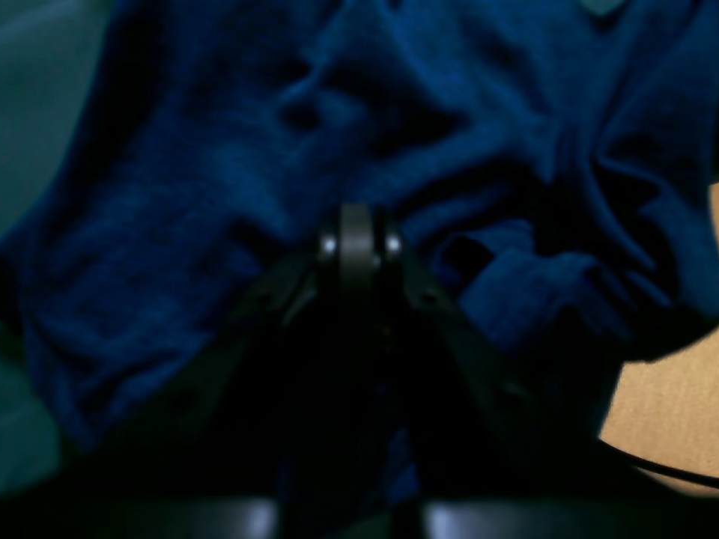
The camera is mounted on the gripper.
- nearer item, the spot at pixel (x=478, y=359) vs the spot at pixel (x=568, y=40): The spot at pixel (x=478, y=359)
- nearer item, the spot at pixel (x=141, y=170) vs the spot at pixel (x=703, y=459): The spot at pixel (x=141, y=170)
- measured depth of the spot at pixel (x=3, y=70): 16 centimeters
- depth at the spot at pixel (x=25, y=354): 15 centimeters
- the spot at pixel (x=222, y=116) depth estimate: 14 centimeters
